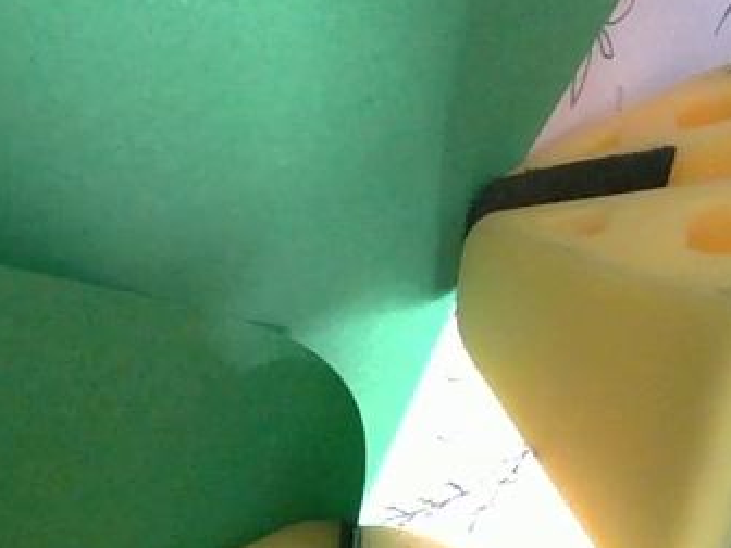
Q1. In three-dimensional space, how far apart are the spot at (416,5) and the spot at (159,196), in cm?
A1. 3.1

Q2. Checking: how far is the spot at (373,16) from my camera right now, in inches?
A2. 3.0

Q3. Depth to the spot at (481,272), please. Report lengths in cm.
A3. 8.9

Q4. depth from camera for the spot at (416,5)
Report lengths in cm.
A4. 7.9

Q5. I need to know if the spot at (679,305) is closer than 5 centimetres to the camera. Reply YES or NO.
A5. NO

